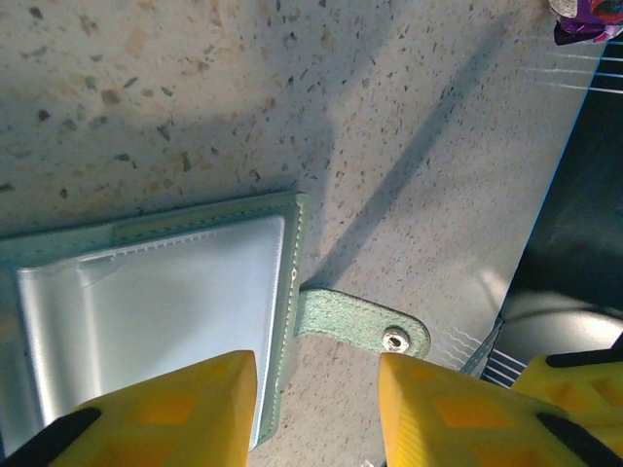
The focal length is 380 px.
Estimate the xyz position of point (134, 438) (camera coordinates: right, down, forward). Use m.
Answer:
(-0.027, 0.032, 0.058)

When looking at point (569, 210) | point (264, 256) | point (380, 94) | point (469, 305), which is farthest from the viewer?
point (569, 210)

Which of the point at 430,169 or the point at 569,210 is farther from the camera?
the point at 569,210

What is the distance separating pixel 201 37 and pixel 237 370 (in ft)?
0.231

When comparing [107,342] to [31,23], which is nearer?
[31,23]

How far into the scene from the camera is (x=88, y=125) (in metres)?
0.070

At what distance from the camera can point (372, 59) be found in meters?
0.125

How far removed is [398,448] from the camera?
0.073m

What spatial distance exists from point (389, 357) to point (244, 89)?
72mm

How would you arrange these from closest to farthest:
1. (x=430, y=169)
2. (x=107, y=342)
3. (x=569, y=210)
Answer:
(x=107, y=342), (x=430, y=169), (x=569, y=210)

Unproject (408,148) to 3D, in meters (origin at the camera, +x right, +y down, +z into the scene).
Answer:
(0.042, -0.037, 0.166)

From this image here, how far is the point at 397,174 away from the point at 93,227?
0.411 ft

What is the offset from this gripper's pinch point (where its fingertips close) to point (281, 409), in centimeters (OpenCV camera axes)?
(-1.4, 4.3, 7.3)

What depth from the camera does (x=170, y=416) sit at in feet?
0.214

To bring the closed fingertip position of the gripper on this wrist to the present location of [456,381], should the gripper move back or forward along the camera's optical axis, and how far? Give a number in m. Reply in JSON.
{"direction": "back", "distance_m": 0.019}

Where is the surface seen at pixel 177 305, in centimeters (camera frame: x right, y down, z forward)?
(-3.2, 1.7, 9.1)

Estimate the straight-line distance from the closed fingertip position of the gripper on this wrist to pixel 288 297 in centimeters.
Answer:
3.6

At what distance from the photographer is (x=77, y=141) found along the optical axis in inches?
2.73

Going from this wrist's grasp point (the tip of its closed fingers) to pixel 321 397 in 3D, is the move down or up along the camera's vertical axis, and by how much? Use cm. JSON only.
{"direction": "down", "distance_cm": 5.0}

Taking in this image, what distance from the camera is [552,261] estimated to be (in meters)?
0.553

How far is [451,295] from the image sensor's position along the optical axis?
12.41 inches

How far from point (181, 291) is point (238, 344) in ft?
0.104

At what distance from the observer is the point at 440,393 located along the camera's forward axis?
0.070m

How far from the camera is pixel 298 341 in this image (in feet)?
0.509

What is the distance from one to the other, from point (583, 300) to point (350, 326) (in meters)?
0.556

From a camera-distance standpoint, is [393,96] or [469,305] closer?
[393,96]

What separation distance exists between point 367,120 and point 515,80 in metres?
0.164
